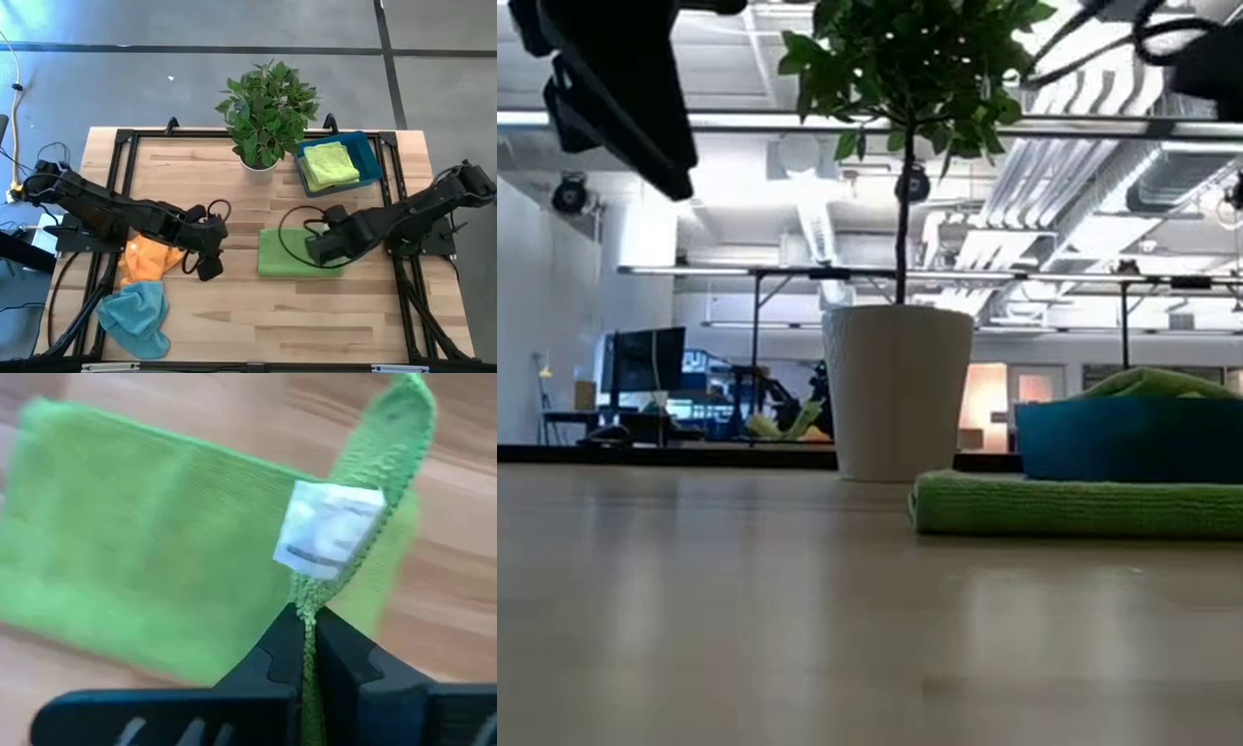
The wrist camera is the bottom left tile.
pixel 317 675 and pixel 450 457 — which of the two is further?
pixel 450 457

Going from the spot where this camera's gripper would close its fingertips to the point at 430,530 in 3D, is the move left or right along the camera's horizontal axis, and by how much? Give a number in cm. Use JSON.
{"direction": "right", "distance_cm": 10.2}

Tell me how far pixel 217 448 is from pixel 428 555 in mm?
156

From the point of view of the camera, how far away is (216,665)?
0.230 metres

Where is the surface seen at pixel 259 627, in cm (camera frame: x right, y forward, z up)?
(0.8, 22.6, -4.6)

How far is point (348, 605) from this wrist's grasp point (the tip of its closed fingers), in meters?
0.122

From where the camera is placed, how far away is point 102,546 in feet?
0.765

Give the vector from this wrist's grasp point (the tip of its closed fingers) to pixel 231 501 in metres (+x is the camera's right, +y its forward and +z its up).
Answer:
(-0.029, 0.115, 0.057)

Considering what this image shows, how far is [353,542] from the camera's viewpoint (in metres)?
0.090

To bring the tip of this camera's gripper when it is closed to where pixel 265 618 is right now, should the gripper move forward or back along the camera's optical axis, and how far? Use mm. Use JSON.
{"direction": "forward", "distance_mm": 118}

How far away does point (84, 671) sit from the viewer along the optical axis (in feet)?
0.785

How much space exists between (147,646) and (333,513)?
0.608 feet

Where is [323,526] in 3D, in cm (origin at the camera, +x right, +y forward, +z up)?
(2.1, 9.0, 0.9)

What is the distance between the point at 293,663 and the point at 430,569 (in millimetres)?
186

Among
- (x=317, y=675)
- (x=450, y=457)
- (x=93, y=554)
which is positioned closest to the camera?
(x=317, y=675)

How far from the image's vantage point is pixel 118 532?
231 millimetres

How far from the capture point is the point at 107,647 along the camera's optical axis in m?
0.237

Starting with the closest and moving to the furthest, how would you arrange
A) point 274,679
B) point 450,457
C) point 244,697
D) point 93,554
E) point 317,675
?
point 244,697 < point 274,679 < point 317,675 < point 450,457 < point 93,554

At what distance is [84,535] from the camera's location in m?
0.234

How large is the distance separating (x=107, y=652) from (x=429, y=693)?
23.7 centimetres

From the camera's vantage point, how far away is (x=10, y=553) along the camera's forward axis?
0.239 meters

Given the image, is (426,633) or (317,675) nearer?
(317,675)

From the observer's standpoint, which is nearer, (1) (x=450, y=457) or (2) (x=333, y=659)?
(2) (x=333, y=659)

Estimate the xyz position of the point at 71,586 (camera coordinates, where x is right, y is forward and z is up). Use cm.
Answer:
(-12.0, 23.7, -1.9)

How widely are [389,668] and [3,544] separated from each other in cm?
26.4

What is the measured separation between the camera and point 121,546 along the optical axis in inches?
9.13

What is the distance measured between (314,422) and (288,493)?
0.161 ft
